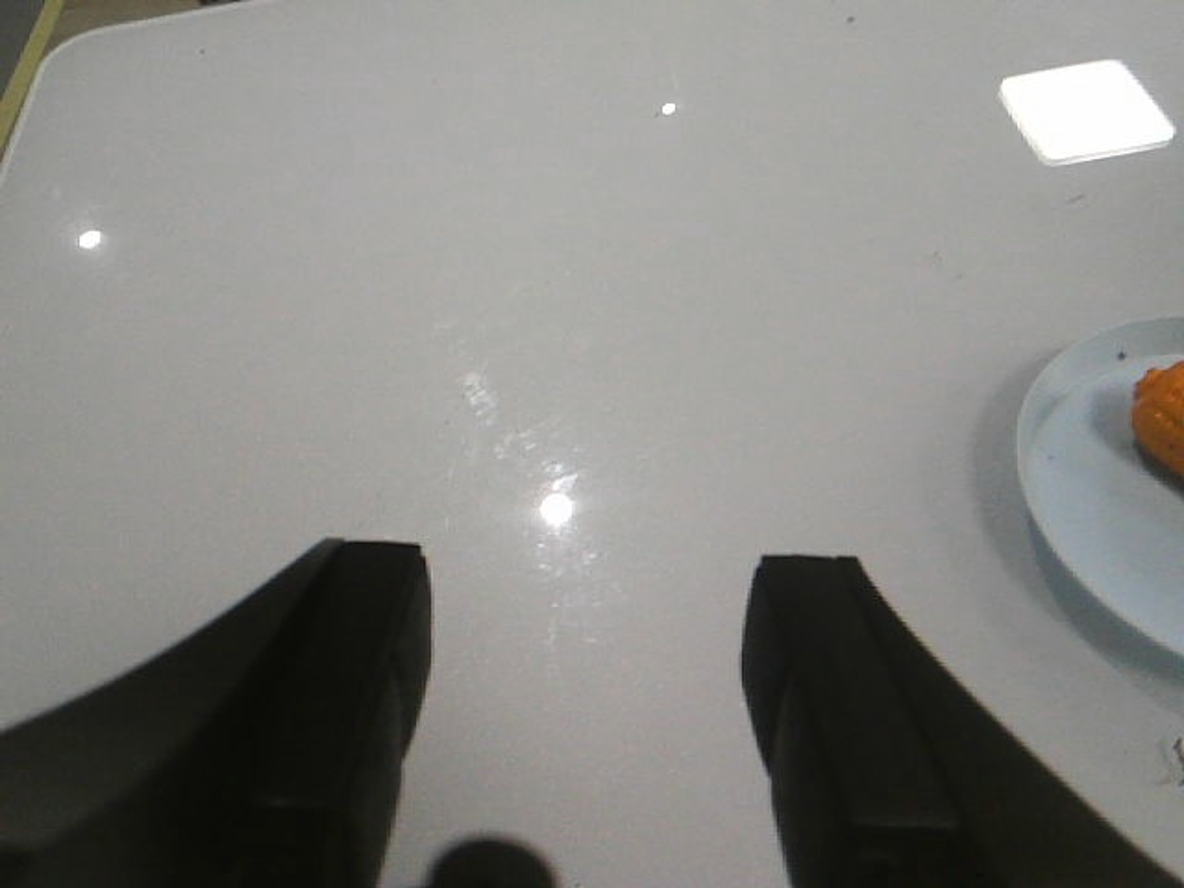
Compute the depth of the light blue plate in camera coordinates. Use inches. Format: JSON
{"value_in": 15.8}
